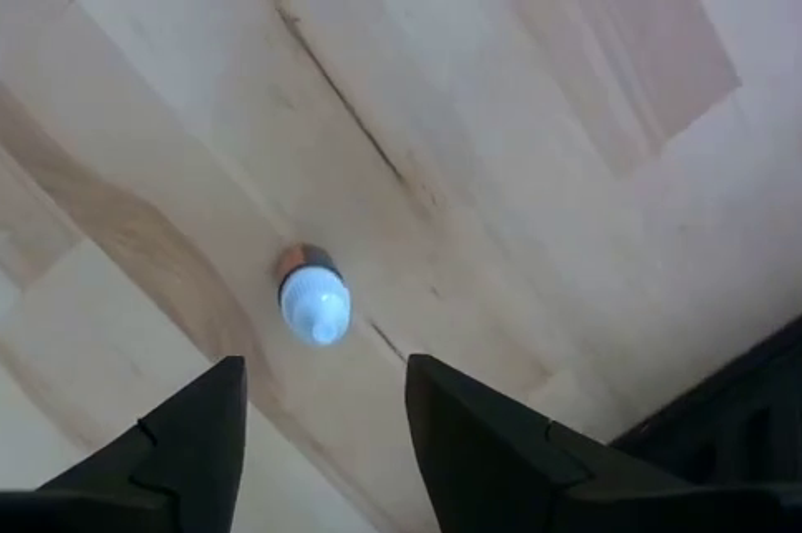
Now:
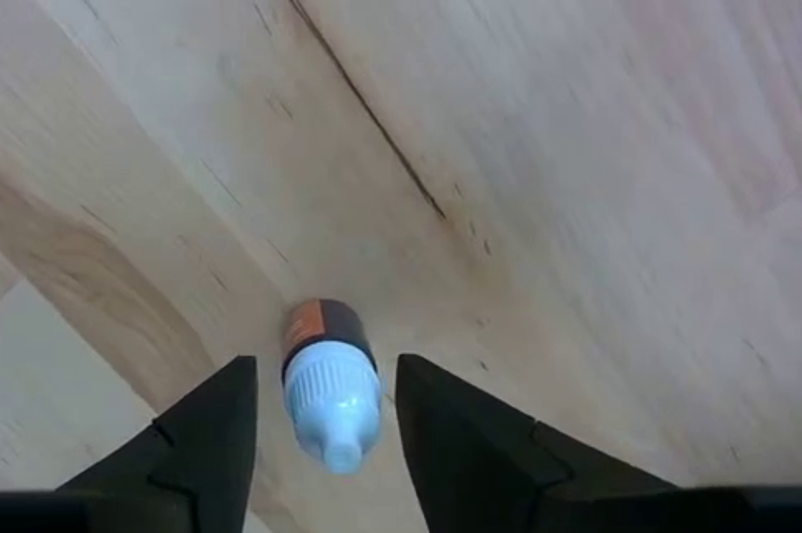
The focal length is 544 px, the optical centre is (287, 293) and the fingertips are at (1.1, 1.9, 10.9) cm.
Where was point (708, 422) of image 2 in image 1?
[607, 335]
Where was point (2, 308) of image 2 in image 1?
[69, 261]
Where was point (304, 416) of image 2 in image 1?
[296, 312]
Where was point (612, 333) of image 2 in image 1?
[530, 265]
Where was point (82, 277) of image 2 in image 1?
[131, 234]
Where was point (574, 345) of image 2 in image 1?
[502, 274]
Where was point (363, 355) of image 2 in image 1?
[336, 276]
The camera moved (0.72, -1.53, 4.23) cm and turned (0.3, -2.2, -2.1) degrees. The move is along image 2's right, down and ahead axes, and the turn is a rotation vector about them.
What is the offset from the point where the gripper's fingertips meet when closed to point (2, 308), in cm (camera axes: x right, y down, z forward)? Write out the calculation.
In image 1: (69, 261)
Lens distortion: small
With the camera's turn undone = (69, 261) rotated by (-0.3, 2.2, 2.1) degrees = (94, 257)
Shift in x = 94 − 2 = 92 px
Pixels from centre = 94 − 287 = -193 px
Depth = (focal length × move right − pixels from centre × move ahead) ÷ shift = (544 × 0.72 − (-193) × 4.23) ÷ 92 = (391.68 − (-816.39)) ÷ 92 = 1208.07 ÷ 92 = 13.1 cm
Right of the camera = (x − centre x) × depth ÷ focal length = (2 − 287) × 13.1 ÷ 544 = -6.9 cm
Down from the camera = (y − centre y) × depth ÷ focal length = (308 − 293) × 13.1 ÷ 544 = 0.4 cm
From the fingertips = (right, down, depth) − fingertips = (-6.9, 0.4, 13.1) − (1.1, 1.9, 10.9) = (-8.0, -1.5, 2.2) cm
Between the fingers? no
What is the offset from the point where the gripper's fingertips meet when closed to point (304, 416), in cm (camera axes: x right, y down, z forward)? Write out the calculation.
In image 1: (296, 312)
Lens distortion: small
With the camera's turn undone = (296, 312) rotated by (-0.3, 2.2, 2.1) degrees = (316, 316)
Shift in y = 316 − 416 = -100 px
Pixels from centre = 316 − 293 = 23 px
Depth = (focal length × move down − pixels from centre × move ahead) ÷ shift = (544 × (-1.53) − 23 × 4.23) ÷ (-100) = (-832.32 − 97.29) ÷ (-100) = -929.61 ÷ (-100) = 9.3 cm
Right of the camera = (x − centre x) × depth ÷ focal length = (304 − 287) × 9.3 ÷ 544 = 0.3 cm
Down from the camera = (y − centre y) × depth ÷ focal length = (416 − 293) × 9.3 ÷ 544 = 2.1 cm
From the fingertips = (right, down, depth) − fingertips = (0.3, 2.1, 9.3) − (1.1, 1.9, 10.9) = (-0.8, 0.2, -1.6) cm
Between the fingers? yes
